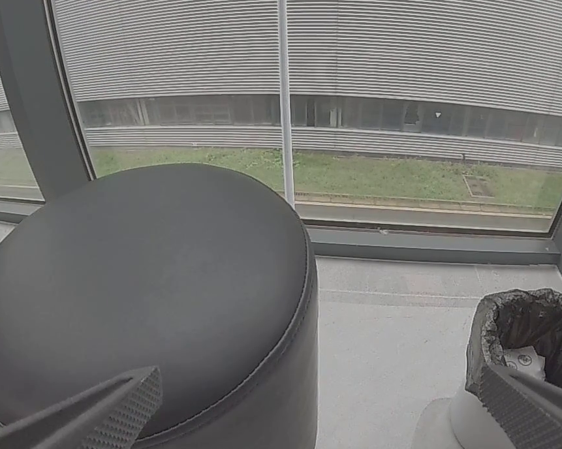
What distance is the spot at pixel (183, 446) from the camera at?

about 20.0 centimeters

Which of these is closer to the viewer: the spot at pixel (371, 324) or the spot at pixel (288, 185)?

the spot at pixel (371, 324)

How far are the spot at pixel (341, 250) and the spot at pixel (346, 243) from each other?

about 2.5 centimeters

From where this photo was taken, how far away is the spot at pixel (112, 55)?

about 69.6 centimeters

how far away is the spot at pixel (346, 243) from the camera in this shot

about 85.3 centimeters

